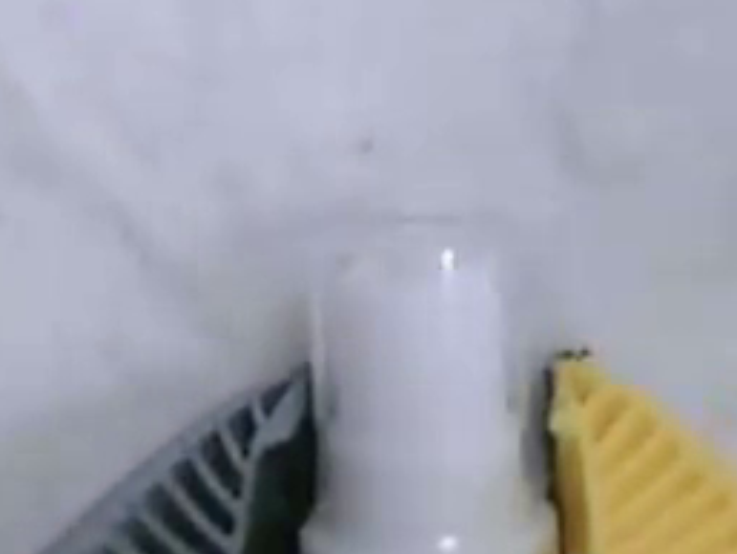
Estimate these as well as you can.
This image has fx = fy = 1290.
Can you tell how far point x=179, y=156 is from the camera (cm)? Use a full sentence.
Seen from the camera, point x=179, y=156 lies at a depth of 14.2cm.
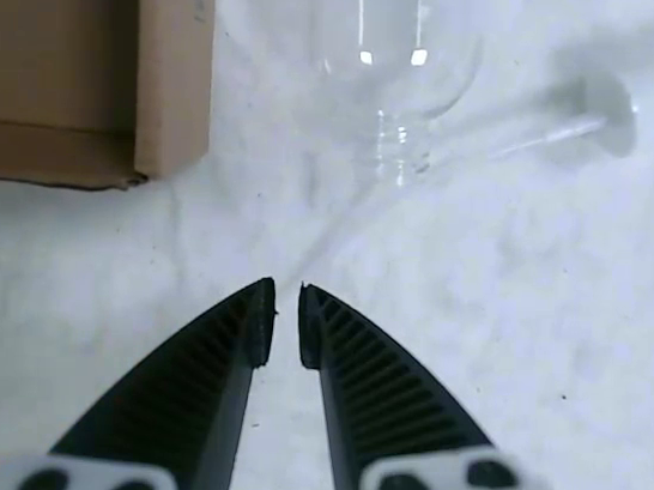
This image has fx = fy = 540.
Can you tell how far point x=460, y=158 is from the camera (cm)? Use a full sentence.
Seen from the camera, point x=460, y=158 lies at a depth of 15.6cm.
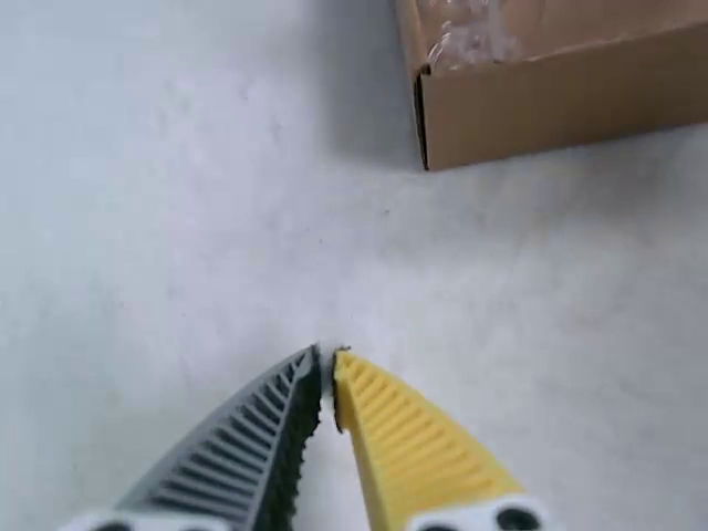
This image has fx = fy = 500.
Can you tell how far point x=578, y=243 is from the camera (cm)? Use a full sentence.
Seen from the camera, point x=578, y=243 lies at a depth of 17.6cm.
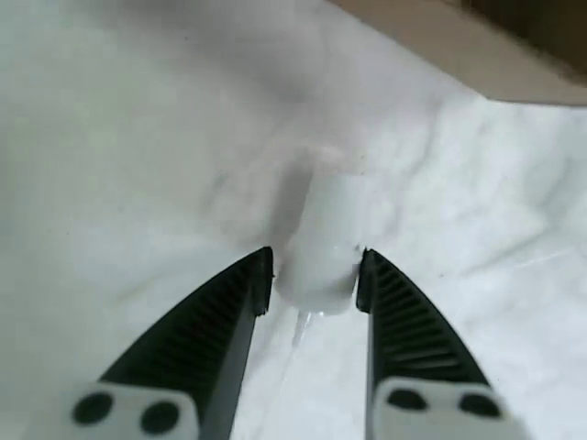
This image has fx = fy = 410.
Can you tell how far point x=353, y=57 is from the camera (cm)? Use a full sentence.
Seen from the camera, point x=353, y=57 lies at a depth of 12.2cm.
